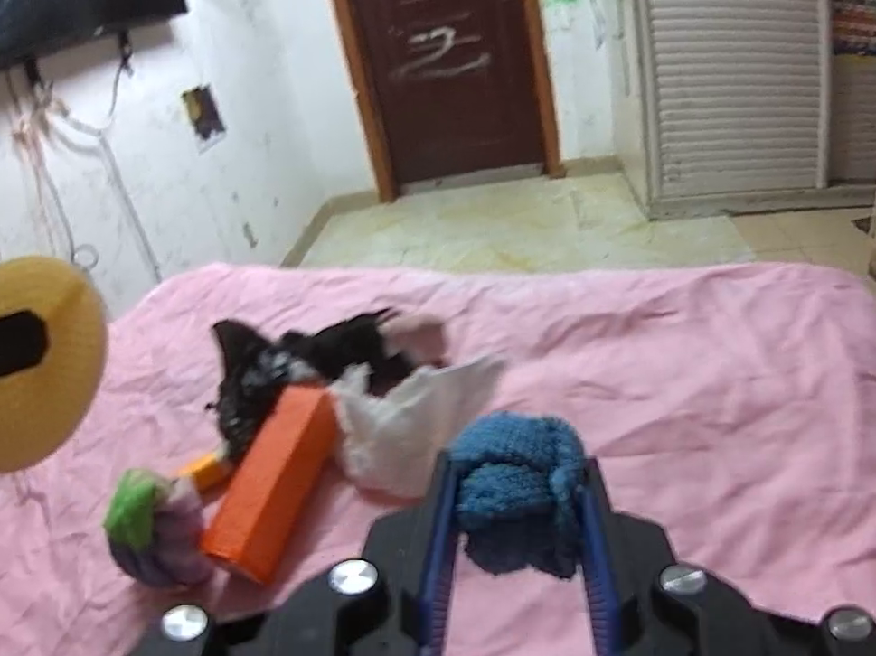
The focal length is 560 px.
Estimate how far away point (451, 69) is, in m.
2.317
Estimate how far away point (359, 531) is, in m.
0.213
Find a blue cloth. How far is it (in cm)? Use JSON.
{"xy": [520, 487], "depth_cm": 10.5}
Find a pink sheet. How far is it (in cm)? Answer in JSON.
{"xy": [732, 389], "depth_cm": 23.5}
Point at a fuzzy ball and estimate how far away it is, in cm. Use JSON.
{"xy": [155, 529], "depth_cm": 17.5}
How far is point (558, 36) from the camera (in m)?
2.193
